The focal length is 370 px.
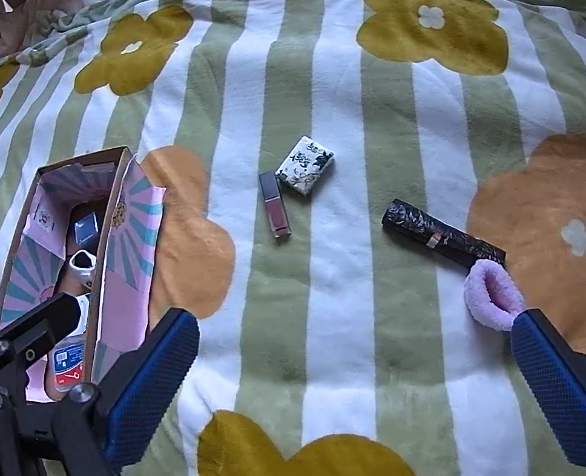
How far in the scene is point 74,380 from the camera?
35.5cm

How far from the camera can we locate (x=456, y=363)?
13.02 inches

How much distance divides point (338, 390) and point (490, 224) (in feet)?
0.818

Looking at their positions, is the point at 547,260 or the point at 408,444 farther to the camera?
the point at 547,260

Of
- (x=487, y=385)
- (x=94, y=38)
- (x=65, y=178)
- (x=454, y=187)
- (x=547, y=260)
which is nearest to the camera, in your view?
(x=487, y=385)

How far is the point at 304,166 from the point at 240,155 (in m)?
0.100

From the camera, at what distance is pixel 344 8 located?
0.527m

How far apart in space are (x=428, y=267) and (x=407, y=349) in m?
0.093

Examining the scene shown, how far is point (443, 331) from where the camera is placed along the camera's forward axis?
1.134 ft

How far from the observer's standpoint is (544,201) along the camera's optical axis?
36.2 cm

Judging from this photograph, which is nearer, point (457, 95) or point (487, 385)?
point (487, 385)

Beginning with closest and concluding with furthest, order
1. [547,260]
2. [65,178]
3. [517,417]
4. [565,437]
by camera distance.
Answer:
[565,437] < [517,417] < [547,260] < [65,178]

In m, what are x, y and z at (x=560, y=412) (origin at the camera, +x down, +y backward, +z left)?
(0.047, -0.067, -0.065)

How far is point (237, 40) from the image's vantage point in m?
0.536

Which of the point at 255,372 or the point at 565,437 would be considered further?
the point at 255,372

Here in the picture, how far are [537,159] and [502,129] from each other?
5.9 centimetres

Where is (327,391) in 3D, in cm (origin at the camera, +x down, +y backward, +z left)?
(15.3, -34.4, -2.9)

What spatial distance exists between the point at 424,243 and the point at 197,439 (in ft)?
1.051

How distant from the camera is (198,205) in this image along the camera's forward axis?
0.465 m

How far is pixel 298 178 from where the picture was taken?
429 mm

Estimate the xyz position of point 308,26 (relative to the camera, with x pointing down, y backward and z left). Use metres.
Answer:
(-0.343, -0.532, -0.015)

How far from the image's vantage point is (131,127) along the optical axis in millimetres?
526

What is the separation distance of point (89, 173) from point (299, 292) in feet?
1.035
